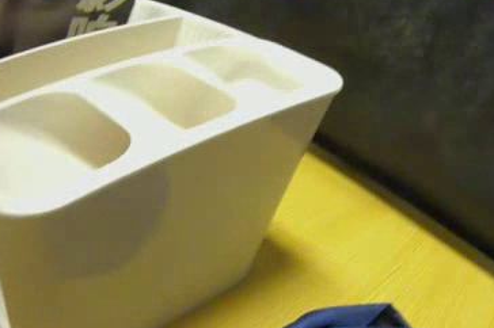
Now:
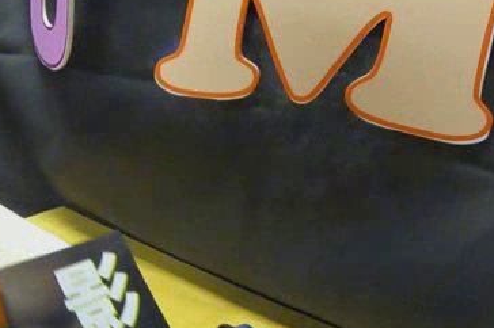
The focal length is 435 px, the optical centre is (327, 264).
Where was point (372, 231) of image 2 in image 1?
out of view
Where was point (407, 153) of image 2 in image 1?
out of view
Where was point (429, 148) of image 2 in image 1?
out of view
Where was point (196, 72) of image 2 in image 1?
out of view
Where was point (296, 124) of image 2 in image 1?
out of view
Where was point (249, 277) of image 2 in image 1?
[423, 178]
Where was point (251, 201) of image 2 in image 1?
[465, 96]
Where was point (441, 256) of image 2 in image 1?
out of view
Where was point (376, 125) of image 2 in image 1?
out of view
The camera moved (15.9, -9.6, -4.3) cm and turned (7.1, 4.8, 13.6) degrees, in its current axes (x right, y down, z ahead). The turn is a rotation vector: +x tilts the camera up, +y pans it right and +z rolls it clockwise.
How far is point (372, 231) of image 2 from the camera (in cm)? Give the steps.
Match in image 1: out of view, so can't triangulate
Depth: about 48.7 cm
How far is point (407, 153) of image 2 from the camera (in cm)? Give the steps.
Match in image 1: out of view, so can't triangulate
Depth: about 42.0 cm
